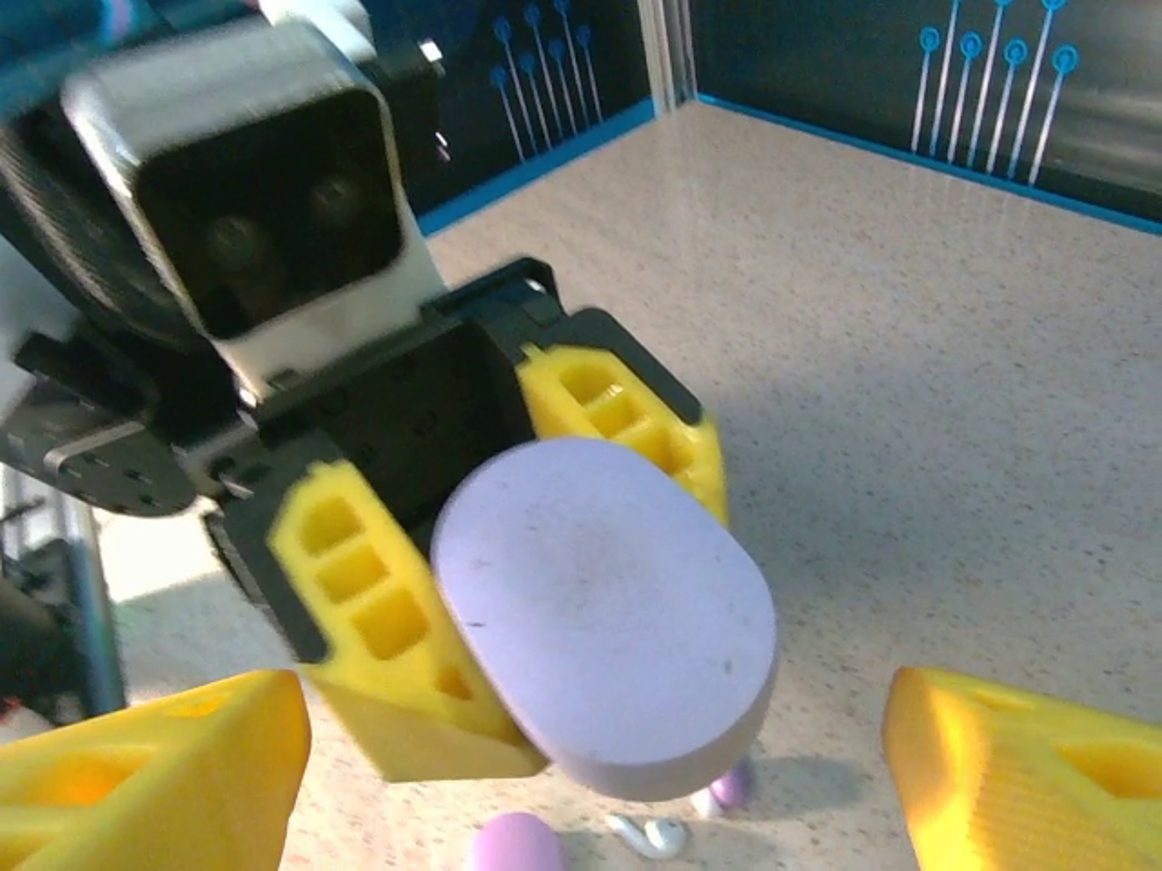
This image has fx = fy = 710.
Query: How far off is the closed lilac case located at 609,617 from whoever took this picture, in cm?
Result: 10.0 centimeters
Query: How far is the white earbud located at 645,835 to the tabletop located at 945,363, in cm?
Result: 33.0 centimeters
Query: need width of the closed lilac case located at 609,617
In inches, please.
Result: 1.6 inches
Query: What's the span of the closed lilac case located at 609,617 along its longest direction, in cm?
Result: 5.9 centimeters
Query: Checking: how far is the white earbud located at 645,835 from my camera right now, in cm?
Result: 29.5 centimeters
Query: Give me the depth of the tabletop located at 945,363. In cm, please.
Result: 44.4 centimeters
